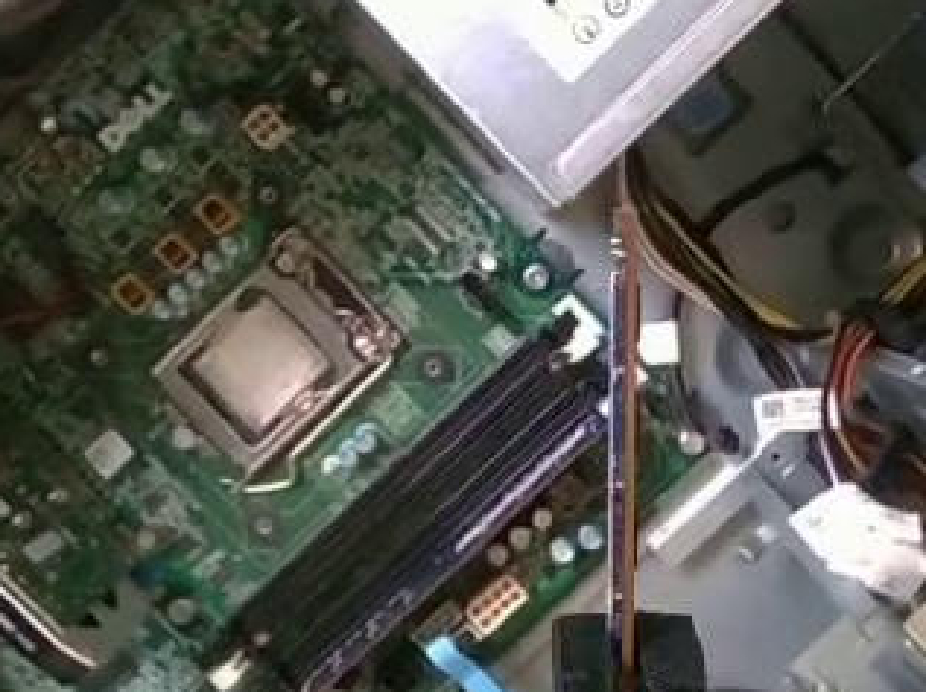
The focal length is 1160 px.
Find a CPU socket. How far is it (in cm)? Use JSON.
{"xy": [290, 348], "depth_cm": 36.2}
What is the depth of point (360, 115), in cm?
36.2
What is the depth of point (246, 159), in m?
0.361
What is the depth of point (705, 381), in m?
0.378
